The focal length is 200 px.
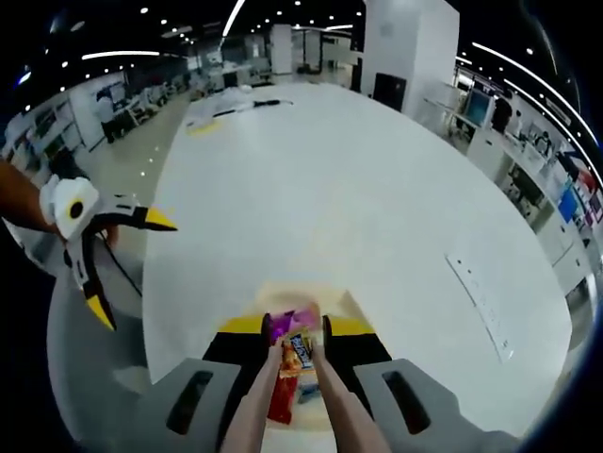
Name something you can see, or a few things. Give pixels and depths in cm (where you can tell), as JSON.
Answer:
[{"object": "flat white strip", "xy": [480, 303]}, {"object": "tray", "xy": [341, 300], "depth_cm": 26.6}]

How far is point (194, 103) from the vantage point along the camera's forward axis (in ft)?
3.630

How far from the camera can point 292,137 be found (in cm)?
62.3

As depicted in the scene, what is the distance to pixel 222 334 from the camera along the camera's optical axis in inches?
3.07

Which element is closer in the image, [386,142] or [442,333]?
[442,333]

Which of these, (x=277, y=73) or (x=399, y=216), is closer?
(x=399, y=216)

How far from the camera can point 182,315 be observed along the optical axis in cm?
26.0

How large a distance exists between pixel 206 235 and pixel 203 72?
6.349 meters

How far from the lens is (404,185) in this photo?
0.465m

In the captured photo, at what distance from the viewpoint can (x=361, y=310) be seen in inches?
9.45

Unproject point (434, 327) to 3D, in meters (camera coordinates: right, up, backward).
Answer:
(0.222, -0.163, -0.240)

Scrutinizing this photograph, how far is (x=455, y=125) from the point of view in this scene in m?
2.883

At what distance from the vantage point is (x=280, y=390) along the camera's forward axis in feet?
0.604

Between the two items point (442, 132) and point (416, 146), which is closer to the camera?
point (416, 146)

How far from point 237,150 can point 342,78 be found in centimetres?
540.2

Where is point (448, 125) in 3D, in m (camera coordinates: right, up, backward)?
(2.359, 1.617, -2.159)

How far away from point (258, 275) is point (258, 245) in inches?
2.26

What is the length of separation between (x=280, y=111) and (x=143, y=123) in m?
5.908
